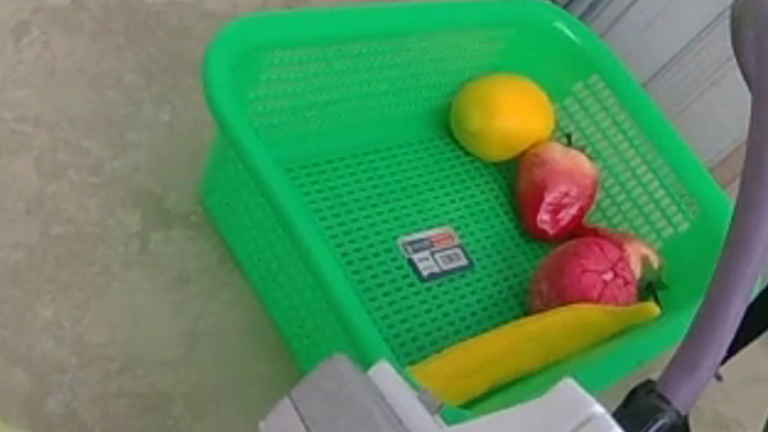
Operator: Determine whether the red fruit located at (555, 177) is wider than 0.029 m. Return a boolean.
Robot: true
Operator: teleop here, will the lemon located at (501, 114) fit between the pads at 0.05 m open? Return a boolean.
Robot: false
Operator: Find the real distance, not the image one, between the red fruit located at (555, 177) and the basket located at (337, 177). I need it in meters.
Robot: 0.162 m
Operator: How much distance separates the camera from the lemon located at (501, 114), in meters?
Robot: 0.677 m
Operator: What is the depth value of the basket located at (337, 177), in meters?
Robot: 0.631 m
